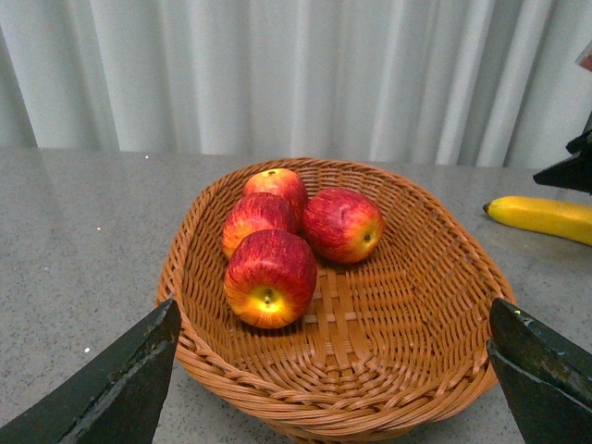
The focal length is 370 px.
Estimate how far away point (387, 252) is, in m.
0.374
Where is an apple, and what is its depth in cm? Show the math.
Pixel: (270, 278)
Opposite edges: (252, 325), (289, 233)
Size in the image = sqrt((289 - 252)**2 + (325 - 233)**2) = 99 px
Physical size ~ 7.0 cm
Depth = focal length * physical size / size in the image = 370 * 7.0 / 99 = 26.2 cm
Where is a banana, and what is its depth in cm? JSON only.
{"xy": [546, 219], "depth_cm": 43.3}
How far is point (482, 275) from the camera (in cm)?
26.0
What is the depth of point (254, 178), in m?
0.371
